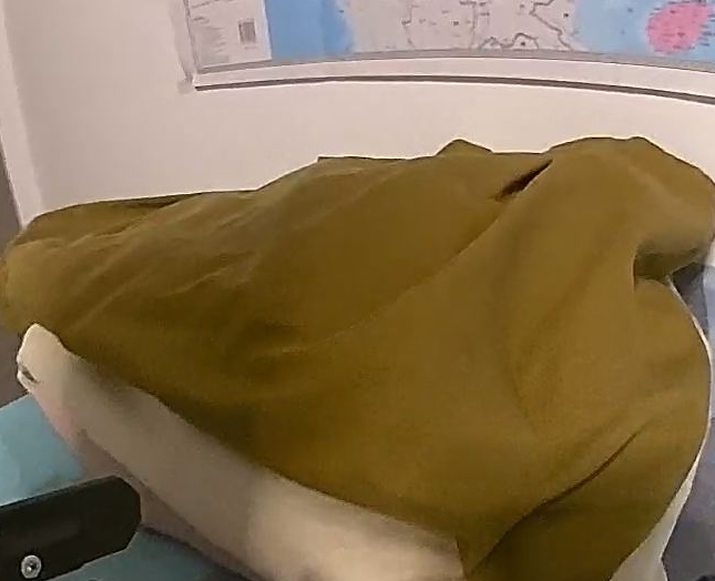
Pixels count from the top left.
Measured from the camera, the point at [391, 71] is 47.2 cm away.
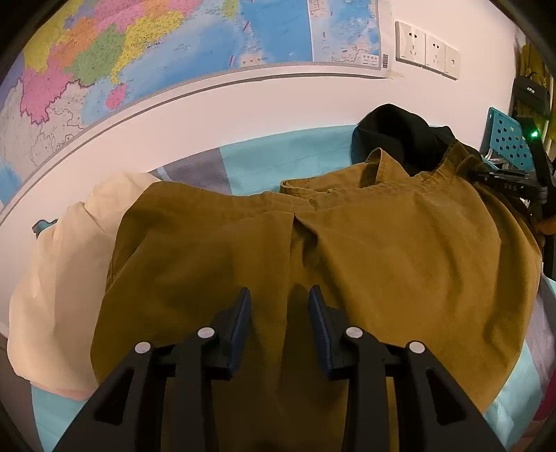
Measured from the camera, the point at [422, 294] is 11.7 cm away.
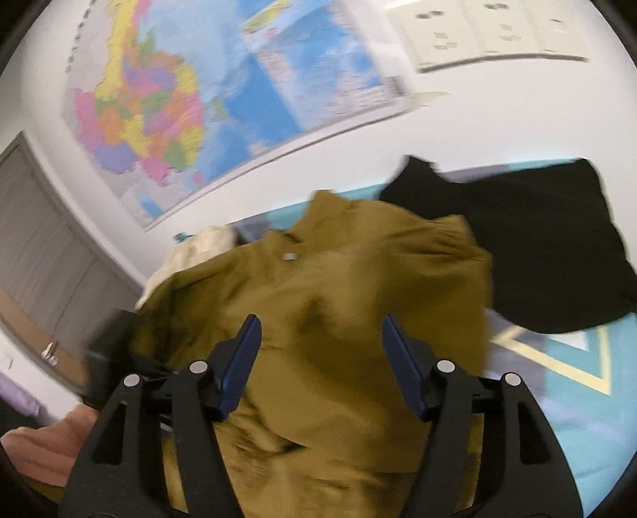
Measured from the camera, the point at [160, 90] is 28.3 cm away.
